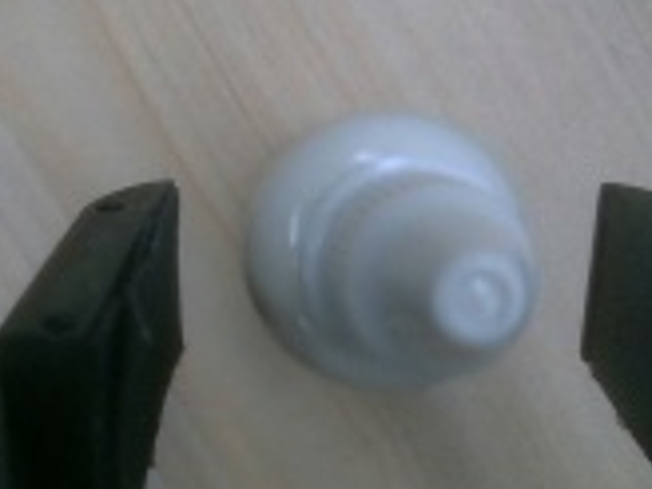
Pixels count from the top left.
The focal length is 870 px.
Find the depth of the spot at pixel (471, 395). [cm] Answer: about 14.5 centimetres
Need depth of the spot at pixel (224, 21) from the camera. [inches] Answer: about 5.3 inches
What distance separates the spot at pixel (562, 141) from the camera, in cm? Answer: about 14.3 centimetres
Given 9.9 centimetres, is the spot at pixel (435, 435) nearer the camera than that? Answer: no
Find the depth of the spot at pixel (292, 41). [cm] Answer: about 13.7 centimetres
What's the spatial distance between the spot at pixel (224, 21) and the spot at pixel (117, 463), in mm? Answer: about 81 millimetres
